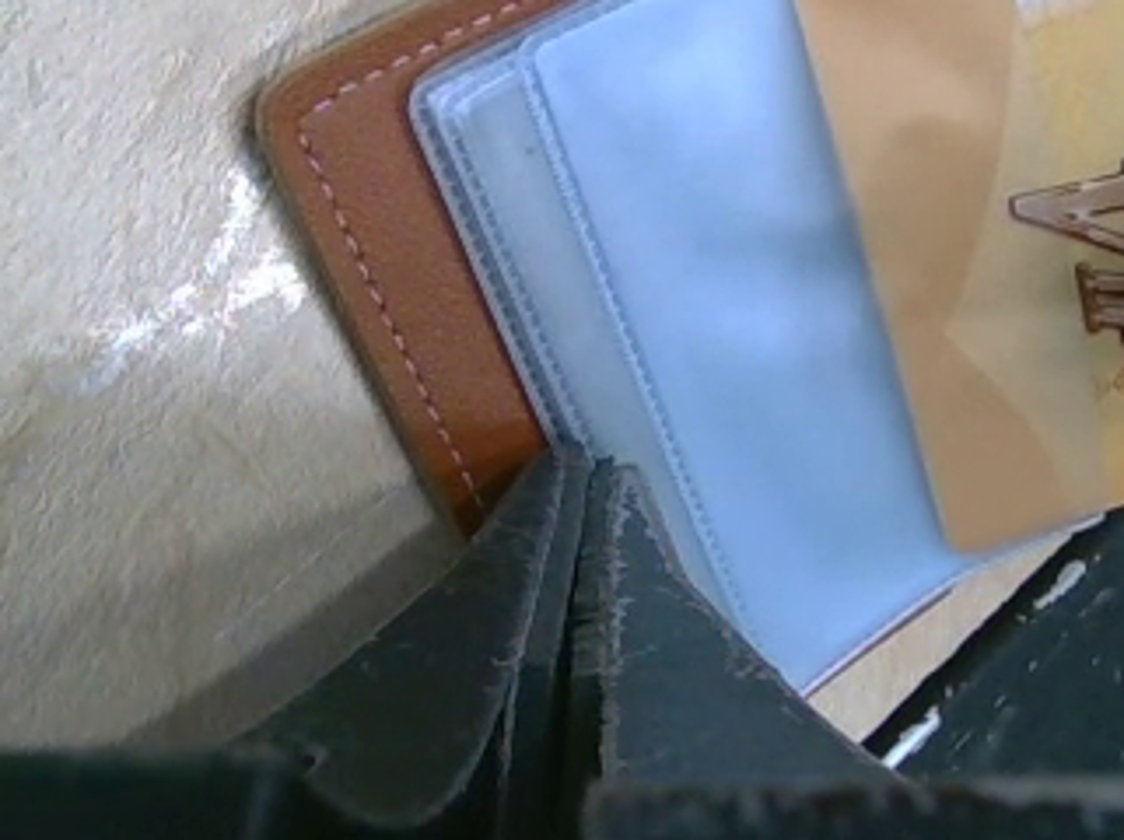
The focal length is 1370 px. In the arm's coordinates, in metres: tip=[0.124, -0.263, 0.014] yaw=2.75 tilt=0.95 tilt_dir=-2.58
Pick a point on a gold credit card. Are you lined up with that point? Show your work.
Gold credit card: pixel (1069, 61)
Spot straight below the gripper: (555, 477)
Offset right in the picture ≈ 0.037 m
Offset up in the picture ≈ 0.046 m
Picture right, in the arm's axes = (cos(yaw), sin(yaw)) = (cos(2.75), sin(2.75)) = (-0.924, 0.382)
Picture up, in the arm's axes = (-sin(yaw), cos(yaw)) = (-0.382, -0.924)
Move = offset right · picture right + offset up · picture up = 0.037 · (-0.924, 0.382) + 0.046 · (-0.382, -0.924) = (-0.052, -0.028) m
New position = tip + move = (0.124, -0.263) + (-0.052, -0.028) = (0.072, -0.291) m
Length of the move = √((-0.052)² + (-0.028)²) = 0.059 m
Lined up (within 0.02 m)? 0.059 ≥ 0.02, so no
